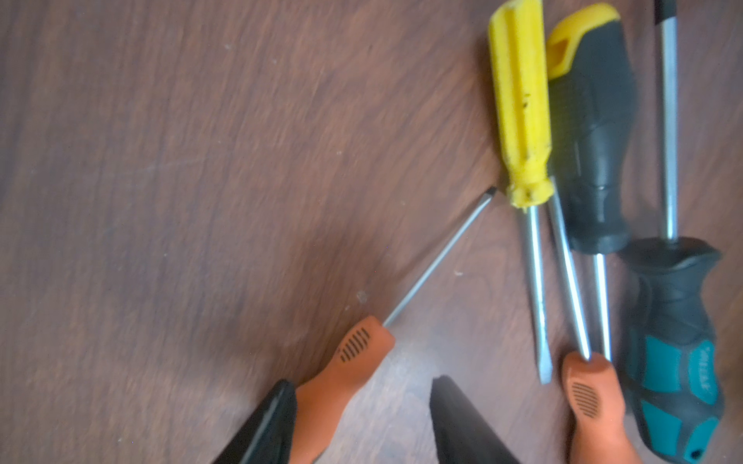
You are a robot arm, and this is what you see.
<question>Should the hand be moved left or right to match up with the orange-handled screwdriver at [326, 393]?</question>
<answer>left</answer>
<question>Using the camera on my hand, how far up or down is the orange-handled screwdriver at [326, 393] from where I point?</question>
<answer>down 0.3 inches</answer>
